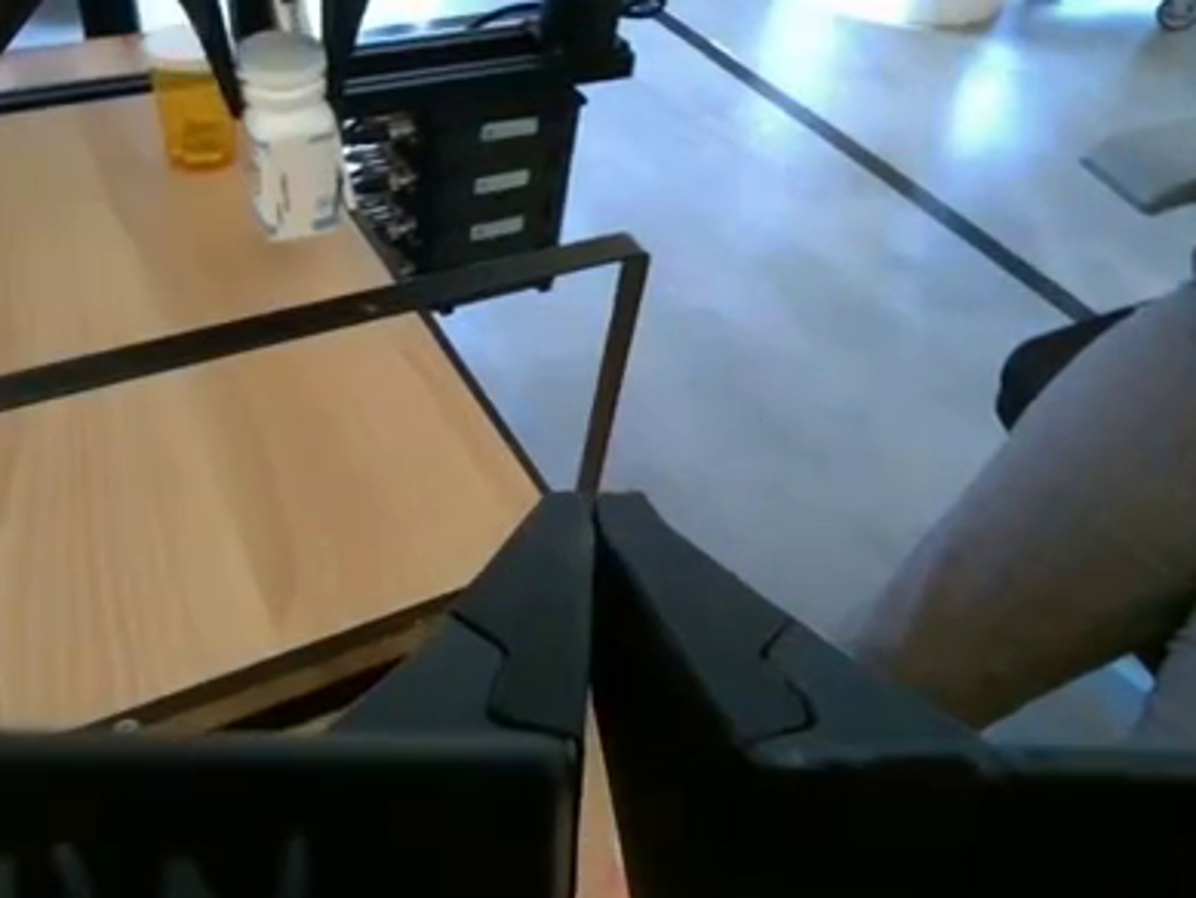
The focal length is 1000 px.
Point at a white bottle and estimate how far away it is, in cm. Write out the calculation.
Location: (281, 56)
Edges: (281, 33), (305, 235)
Span in the image = √((305 − 281)² + (235 − 33)²) = 203 px
Real span ≈ 8.7 cm
Distance = focal length × real span ÷ span in the image = 1000 × 8.7 ÷ 203 = 42.9 cm
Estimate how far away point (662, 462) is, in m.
1.63
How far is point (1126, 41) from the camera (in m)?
3.29
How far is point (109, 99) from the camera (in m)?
0.60
